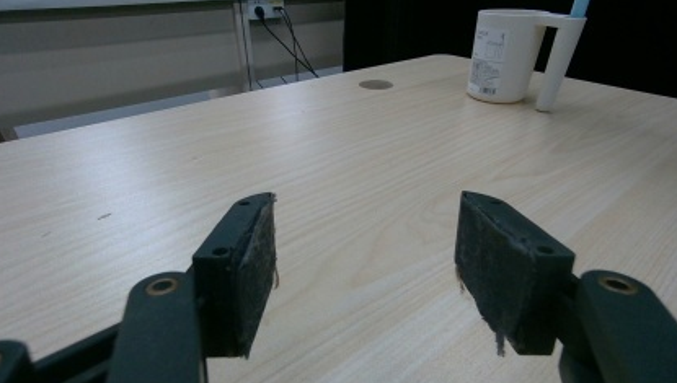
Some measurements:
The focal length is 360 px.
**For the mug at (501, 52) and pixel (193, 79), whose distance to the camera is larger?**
Pixel (193, 79), it's more distant.

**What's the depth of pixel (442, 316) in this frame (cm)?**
Approximately 16.7 cm.

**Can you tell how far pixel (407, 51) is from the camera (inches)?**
Estimated at 53.1 in.

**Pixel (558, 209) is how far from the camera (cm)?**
Around 24.0 cm.

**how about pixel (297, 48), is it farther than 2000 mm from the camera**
Nope.

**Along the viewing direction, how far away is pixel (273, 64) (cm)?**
156.5 cm.

